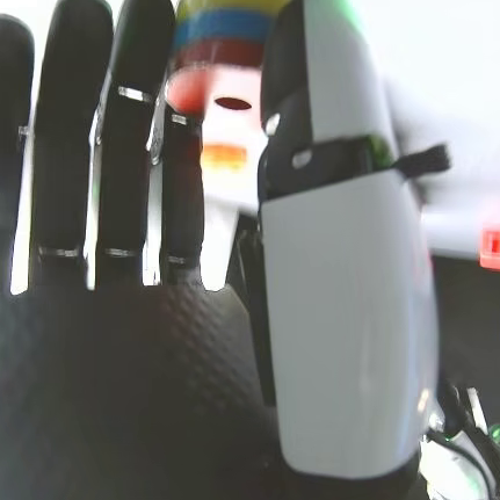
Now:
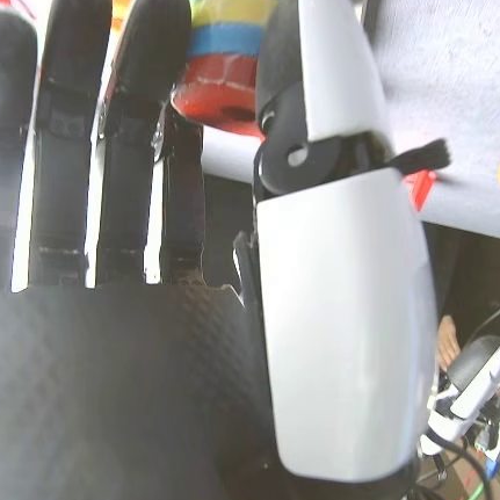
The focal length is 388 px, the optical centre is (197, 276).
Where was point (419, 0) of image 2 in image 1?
[427, 139]
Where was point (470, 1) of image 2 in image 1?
[464, 137]
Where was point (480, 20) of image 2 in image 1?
[480, 145]
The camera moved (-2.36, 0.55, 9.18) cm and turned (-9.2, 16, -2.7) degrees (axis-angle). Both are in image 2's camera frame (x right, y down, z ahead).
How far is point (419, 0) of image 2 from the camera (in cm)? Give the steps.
Match in image 1: (427, 139)
Lens distortion: too large to triangulate
Depth by eye ≈ 18.7 cm
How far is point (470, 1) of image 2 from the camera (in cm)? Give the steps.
Match in image 1: (464, 137)
Lens distortion: too large to triangulate
Depth by eye ≈ 17.7 cm
